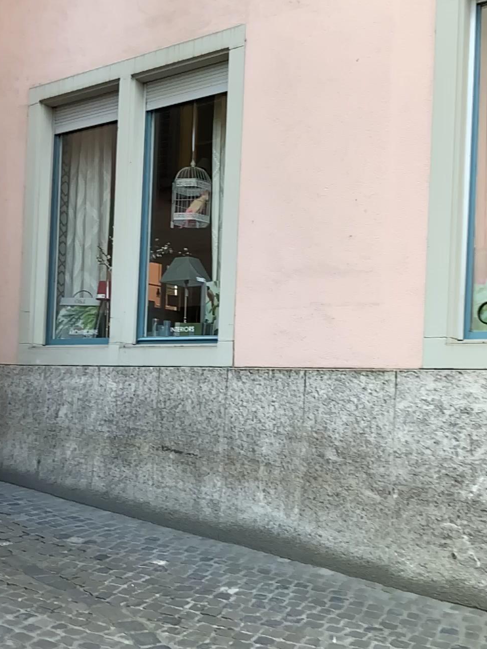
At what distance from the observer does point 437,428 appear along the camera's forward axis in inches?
174

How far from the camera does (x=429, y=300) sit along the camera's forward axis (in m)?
4.56

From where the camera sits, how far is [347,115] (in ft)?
16.3

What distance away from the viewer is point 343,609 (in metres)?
4.00

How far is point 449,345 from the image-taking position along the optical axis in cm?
451

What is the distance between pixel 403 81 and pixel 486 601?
2966 mm

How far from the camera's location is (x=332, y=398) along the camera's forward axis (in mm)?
4823

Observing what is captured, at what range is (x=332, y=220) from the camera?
197 inches

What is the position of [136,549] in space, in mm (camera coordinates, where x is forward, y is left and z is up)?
(4823, 655, -1366)

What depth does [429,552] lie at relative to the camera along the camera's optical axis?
14.2 ft

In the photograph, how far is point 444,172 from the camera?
458cm

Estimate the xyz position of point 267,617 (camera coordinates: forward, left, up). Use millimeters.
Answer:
(3816, -118, -1418)

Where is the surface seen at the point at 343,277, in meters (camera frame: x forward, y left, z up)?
(4.92, -0.61, 0.28)
